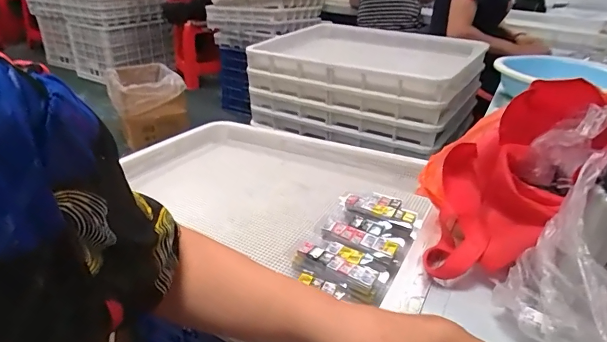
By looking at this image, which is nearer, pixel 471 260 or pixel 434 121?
pixel 471 260

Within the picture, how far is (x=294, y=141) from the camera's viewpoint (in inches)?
37.18

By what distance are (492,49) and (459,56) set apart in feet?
0.480

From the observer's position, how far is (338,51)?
4.392 feet

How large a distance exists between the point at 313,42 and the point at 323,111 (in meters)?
0.396

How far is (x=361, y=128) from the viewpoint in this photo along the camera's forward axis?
3.532 feet

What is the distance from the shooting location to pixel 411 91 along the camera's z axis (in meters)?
0.940

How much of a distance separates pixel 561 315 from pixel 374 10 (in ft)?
6.909

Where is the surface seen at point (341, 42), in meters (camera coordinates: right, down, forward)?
(0.127, -0.427, 1.327)

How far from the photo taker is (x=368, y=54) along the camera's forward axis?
126.1cm

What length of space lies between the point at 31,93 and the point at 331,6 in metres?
2.126

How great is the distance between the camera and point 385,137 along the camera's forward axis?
1.049 meters

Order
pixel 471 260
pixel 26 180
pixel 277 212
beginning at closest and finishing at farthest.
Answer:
1. pixel 26 180
2. pixel 471 260
3. pixel 277 212

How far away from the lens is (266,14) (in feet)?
6.344

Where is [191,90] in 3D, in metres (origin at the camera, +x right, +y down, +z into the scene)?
(-0.782, -0.562, 2.781)

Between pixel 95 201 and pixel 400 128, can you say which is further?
pixel 400 128

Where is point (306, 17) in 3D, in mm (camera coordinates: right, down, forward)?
(15, -797, 2068)

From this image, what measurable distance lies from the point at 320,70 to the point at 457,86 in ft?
1.150

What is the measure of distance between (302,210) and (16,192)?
1.975 ft

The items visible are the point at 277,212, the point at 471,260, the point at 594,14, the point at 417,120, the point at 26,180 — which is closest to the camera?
the point at 26,180

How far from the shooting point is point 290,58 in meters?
1.088

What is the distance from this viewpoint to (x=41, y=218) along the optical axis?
0.588ft
